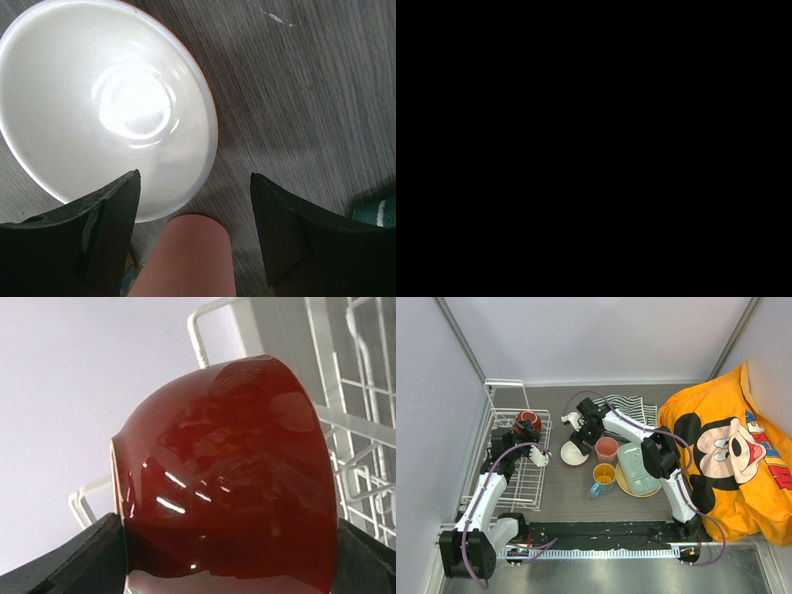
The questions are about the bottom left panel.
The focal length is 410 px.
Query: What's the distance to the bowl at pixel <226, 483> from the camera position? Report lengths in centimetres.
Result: Roughly 12.5 centimetres.
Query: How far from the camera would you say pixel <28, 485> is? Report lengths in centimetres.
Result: Roughly 55.3 centimetres.
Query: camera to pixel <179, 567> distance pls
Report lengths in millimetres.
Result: Roughly 129 millimetres.
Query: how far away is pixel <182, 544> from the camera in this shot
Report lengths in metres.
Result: Roughly 0.127 metres.
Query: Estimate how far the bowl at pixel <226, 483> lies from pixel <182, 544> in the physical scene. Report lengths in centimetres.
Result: Roughly 2.4 centimetres.
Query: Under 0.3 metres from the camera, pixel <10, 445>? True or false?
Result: False.
